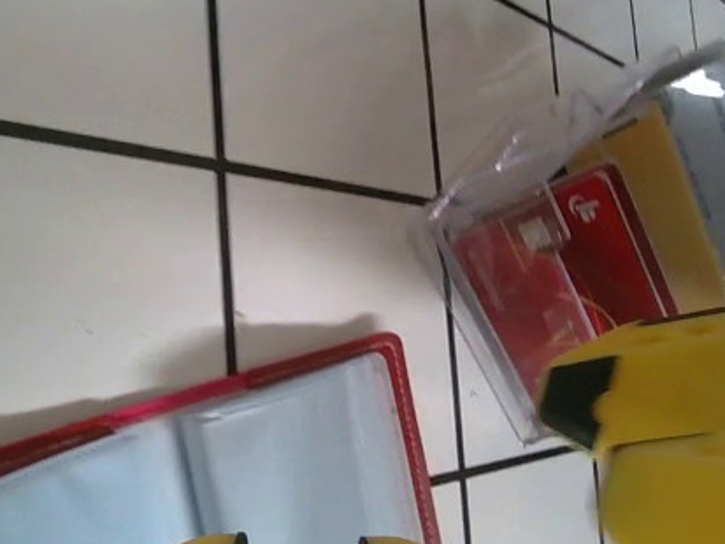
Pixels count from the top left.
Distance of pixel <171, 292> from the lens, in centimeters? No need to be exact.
~18 centimeters
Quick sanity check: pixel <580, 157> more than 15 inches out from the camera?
no
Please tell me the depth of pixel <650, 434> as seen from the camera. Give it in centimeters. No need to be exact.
~16 centimeters
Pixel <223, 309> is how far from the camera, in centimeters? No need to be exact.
~19 centimeters
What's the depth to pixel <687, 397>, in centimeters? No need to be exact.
~16 centimeters
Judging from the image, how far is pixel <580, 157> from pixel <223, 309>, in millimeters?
~141 millimeters
